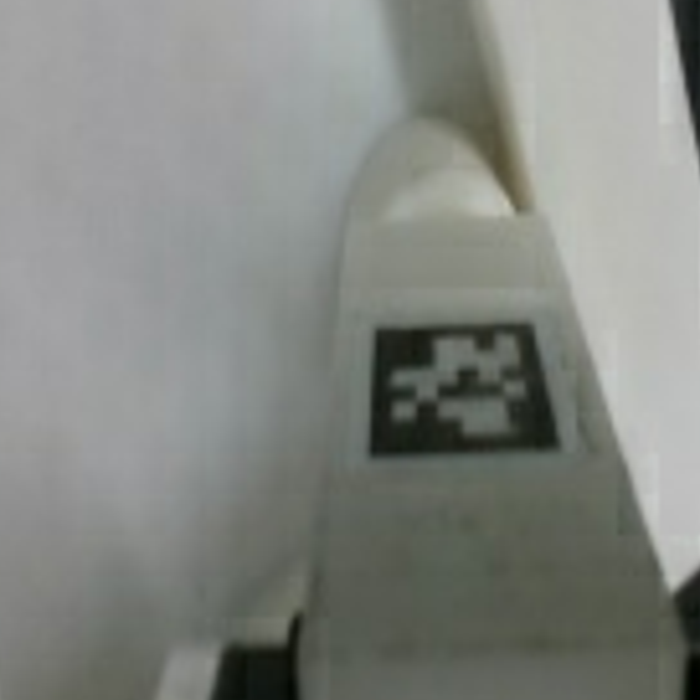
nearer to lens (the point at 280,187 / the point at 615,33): The point at 615,33.
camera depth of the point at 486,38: 15.3 centimetres.
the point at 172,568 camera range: 17.1 centimetres.
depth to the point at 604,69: 13.0 centimetres.
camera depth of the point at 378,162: 15.2 centimetres.
